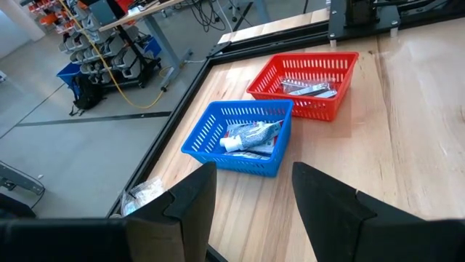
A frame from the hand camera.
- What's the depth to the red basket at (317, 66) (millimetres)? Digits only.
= 414
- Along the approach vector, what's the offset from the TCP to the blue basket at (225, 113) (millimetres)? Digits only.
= 309
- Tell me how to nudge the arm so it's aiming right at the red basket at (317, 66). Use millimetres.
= 134 to the right and 25 up
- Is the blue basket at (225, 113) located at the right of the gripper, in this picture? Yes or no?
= no
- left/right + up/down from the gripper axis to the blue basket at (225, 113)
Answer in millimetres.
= 27 to the left and 54 down
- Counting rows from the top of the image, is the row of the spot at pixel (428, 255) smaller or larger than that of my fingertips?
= larger
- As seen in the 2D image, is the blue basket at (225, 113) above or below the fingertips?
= above
